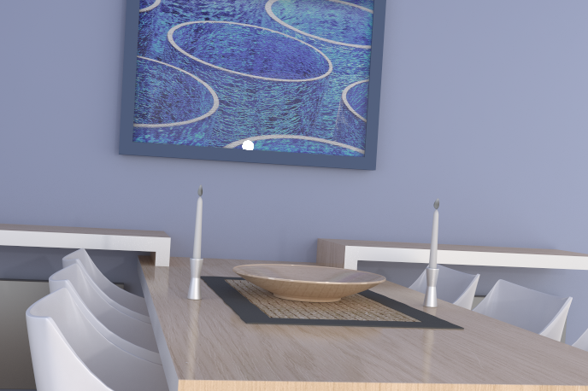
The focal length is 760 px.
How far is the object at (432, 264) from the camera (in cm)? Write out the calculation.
Edge pixels: (435, 199), (430, 307)
Physical span ≈ 34.6 cm
Apparent span = √((435 - 430)² + (307 - 199)²) = 108 px
Depth = focal length × physical span / apparent span = 760 × 34.6 / 108 = 243.5 cm
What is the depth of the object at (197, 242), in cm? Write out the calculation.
Edge pixels: (201, 186), (193, 299)
Physical span ≈ 34.4 cm
Apparent span = √((201 - 193)² + (299 - 186)²) = 113 px
Depth = focal length × physical span / apparent span = 760 × 34.4 / 113 = 231.4 cm
